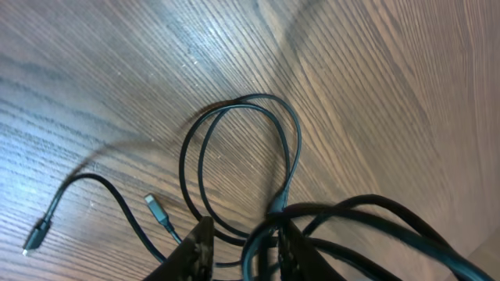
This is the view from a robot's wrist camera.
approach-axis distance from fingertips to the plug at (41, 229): 0.096 m
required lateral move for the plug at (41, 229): Left
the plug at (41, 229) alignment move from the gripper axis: Left: 0.188 m, down: 0.098 m
